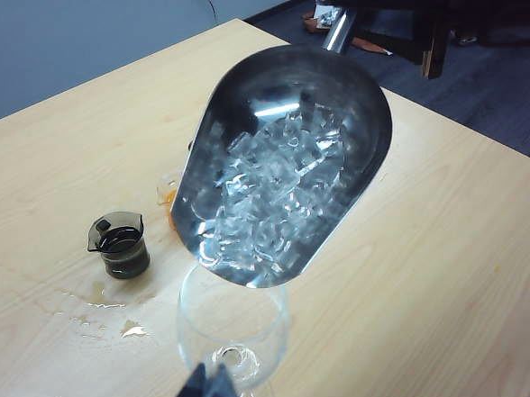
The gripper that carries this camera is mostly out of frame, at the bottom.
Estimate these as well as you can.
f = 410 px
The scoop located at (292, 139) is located 20.4 cm from the end effector's fingertips.
